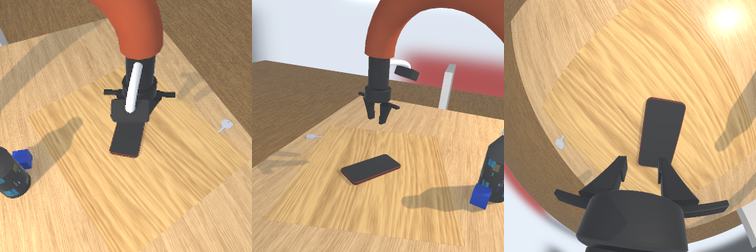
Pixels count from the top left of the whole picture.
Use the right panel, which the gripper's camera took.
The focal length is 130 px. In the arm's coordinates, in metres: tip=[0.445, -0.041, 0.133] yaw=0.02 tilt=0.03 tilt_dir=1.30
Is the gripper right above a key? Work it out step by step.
Key: at (560, 142)
Spot straight below the gripper: (647, 123)
Error right in the picture ≈ -0.217 m
Error up in the picture ≈ -0.056 m
Picture right, in the arm's axes = (cos(yaw), sin(yaw)) = (cos(0.02), sin(0.02)) = (1.000, 0.020)
Picture up, in the arm's axes = (-sin(yaw), cos(yaw)) = (-0.020, 1.000)
Move = error right × picture right + error up × picture up = -0.217 × (1.000, 0.020) + (-0.056) × (-0.020, 1.000) = (-0.216, -0.060) m
New position = tip + move = (0.445, -0.041) + (-0.216, -0.060) = (0.229, -0.101) m
Distance to move = √((-0.216)² + (-0.060)²) = 0.224 m
Lined up (within 0.02 m)? 0.224 ≥ 0.02, so no
